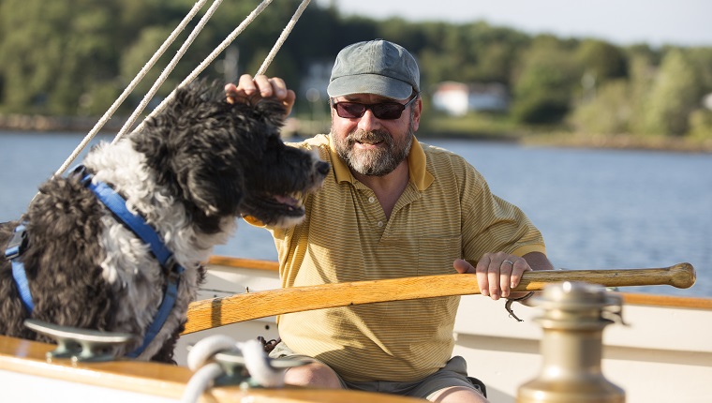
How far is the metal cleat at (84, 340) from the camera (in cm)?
276.4
